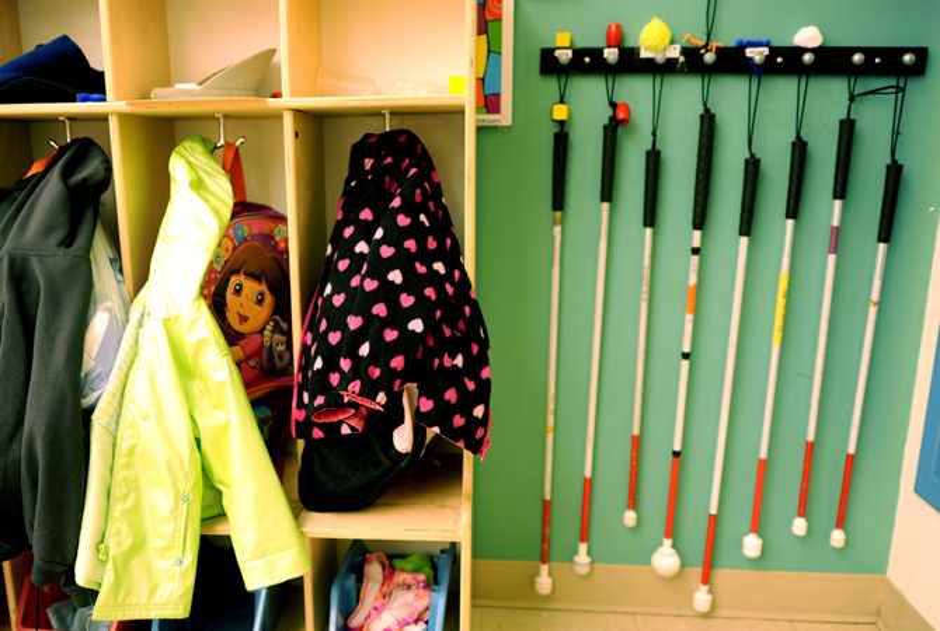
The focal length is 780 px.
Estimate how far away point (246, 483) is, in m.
1.029
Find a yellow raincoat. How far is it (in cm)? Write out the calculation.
Position in the image: (181, 431)
Edge pixels: (173, 616), (194, 136)
Size in pixels = √((194 − 173)² + (616 − 136)²) = 480 px
Real size ≈ 62.7 cm
Depth = focal length × real size ÷ size in pixels = 780 × 62.7 ÷ 480 = 101.9 cm
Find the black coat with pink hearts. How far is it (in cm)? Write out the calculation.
Position in the image: (393, 307)
Edge pixels: (390, 133), (396, 403)
Size in pixels = √((396 − 390)² + (403 − 133)²) = 270 px
Real size ≈ 34.3 cm
Depth = focal length × real size ÷ size in pixels = 780 × 34.3 ÷ 270 = 99.1 cm
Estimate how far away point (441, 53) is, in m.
1.220
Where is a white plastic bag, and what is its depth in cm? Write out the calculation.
Position in the image: (103, 317)
Edge pixels: (91, 407), (100, 220)
Size in pixels = √((100 − 91)² + (407 − 220)²) = 187 px
Real size ≈ 25.4 cm
Depth = focal length × real size ÷ size in pixels = 780 × 25.4 ÷ 187 = 105.9 cm
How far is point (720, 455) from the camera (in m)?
1.296
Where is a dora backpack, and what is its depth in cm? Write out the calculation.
Position in the image: (256, 303)
Edge pixels: (233, 146), (272, 446)
Size in pixels = √((272 − 233)² + (446 − 146)²) = 303 px
Real size ≈ 44.9 cm
Depth = focal length × real size ÷ size in pixels = 780 × 44.9 ÷ 303 = 115.6 cm
